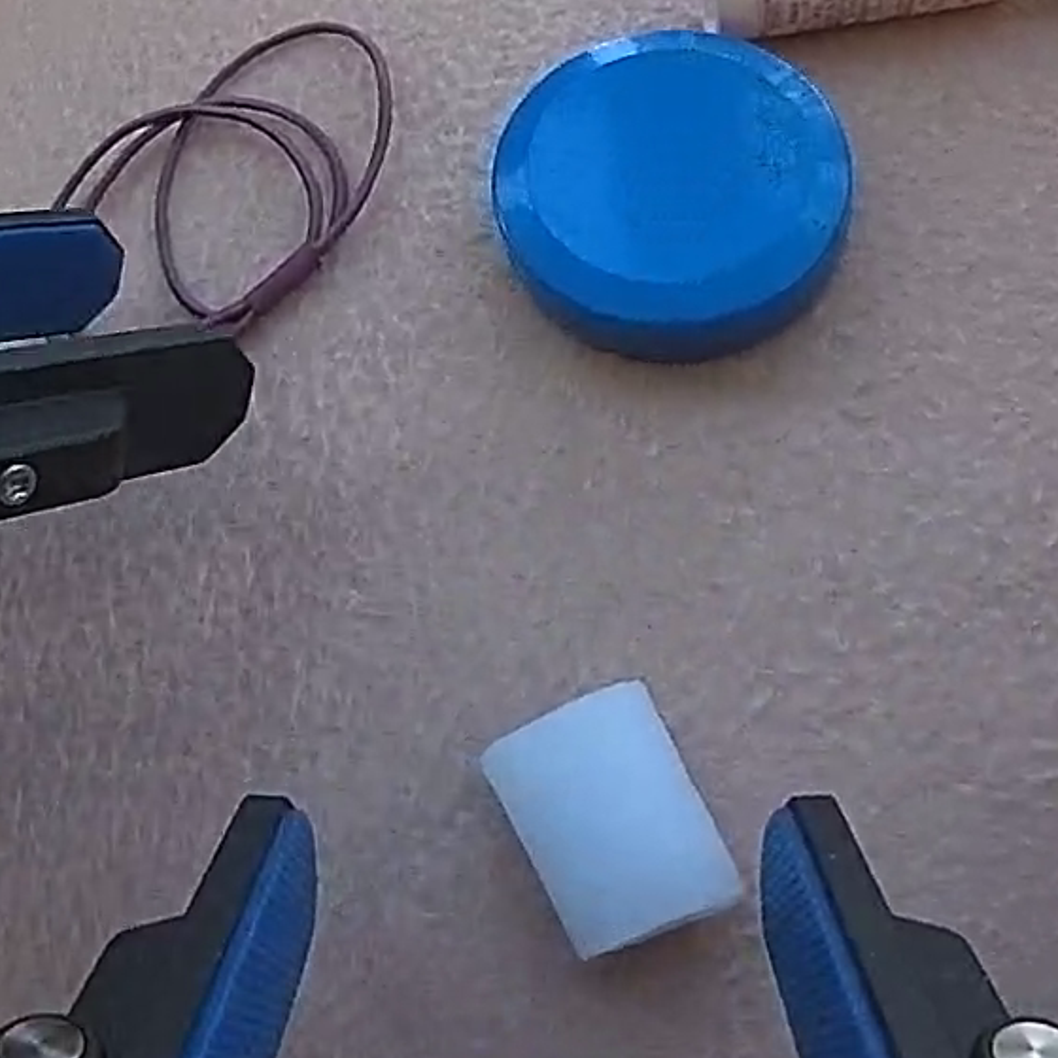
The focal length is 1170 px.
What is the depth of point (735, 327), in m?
0.149
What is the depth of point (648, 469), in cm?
15.4
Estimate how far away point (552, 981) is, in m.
0.137
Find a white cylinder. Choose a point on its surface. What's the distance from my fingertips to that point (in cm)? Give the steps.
Where the fingertips would meet: pixel (542, 847), depth ≈ 12.9 cm
White cylinder: pixel (609, 839), depth ≈ 12.7 cm
Forward = object depth - fingertip depth = 12.7 - 12.9 = -0.2 cm
Right of the fingertips ≈ 0.7 cm
Down from the fingertips ≈ -0.1 cm
Distance = √(forward² + right² + down²) = √((-0.2)² + 0.7² + (-0.1)²) = 0.7 cm
